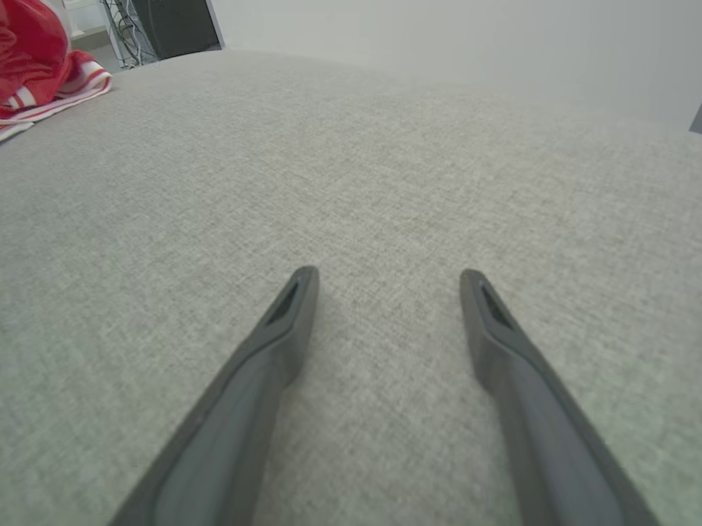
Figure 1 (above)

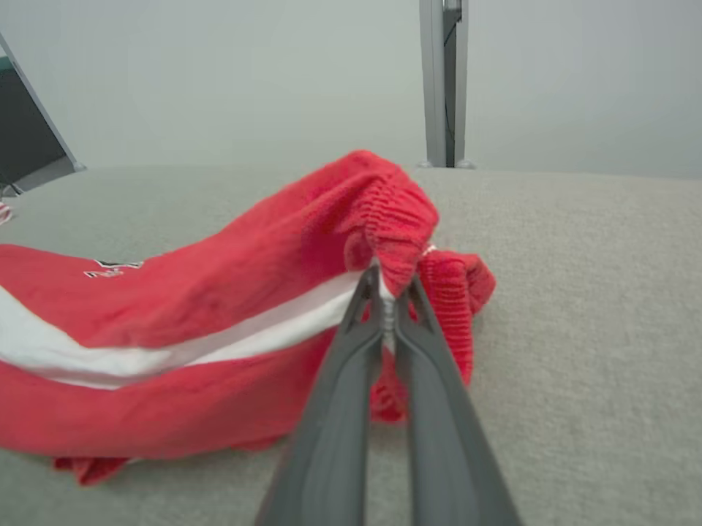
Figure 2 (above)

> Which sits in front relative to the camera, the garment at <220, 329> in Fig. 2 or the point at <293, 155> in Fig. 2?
The garment at <220, 329> in Fig. 2.
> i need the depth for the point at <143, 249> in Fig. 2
13 inches.
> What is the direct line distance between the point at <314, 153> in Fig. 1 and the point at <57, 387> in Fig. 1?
5 inches.
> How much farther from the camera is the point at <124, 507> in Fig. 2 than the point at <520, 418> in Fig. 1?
4 inches.
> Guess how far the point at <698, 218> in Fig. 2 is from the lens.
9 inches.
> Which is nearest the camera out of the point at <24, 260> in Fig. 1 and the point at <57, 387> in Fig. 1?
The point at <57, 387> in Fig. 1.
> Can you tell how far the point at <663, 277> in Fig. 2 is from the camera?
8 inches.
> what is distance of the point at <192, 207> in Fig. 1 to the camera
6 inches.
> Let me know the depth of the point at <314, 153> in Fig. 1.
7 inches.
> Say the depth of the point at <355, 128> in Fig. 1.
8 inches.
